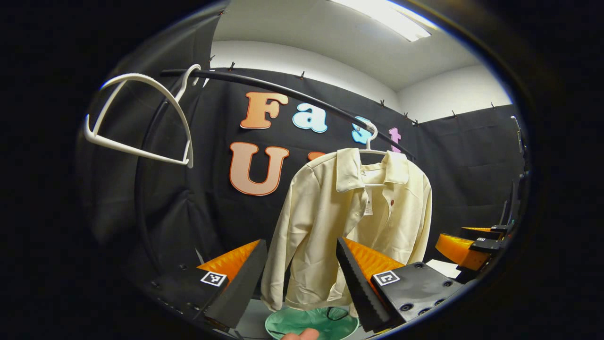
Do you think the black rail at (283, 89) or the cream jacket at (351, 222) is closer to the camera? the black rail
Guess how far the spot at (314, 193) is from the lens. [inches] 15 in
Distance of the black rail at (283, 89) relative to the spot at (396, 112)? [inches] 57 in
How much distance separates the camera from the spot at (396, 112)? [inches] 46 in
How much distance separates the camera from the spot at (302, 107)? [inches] 35 in
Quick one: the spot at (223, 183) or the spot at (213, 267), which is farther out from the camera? the spot at (223, 183)
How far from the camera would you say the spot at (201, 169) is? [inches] 28 in
